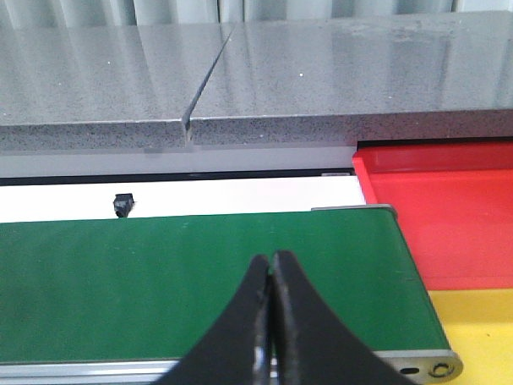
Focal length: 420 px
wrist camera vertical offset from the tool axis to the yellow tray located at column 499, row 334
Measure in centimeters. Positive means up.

-17.6

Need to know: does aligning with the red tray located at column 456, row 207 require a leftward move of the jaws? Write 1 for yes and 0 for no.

0

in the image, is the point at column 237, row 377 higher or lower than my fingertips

lower

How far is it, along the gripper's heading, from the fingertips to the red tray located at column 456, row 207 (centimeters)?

35.4

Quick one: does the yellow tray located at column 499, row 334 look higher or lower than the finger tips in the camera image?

lower

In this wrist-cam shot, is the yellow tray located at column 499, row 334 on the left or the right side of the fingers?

right

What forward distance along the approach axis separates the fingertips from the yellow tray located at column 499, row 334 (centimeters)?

18.0

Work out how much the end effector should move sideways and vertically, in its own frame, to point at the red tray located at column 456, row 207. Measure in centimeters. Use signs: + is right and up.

21.8, -14.3

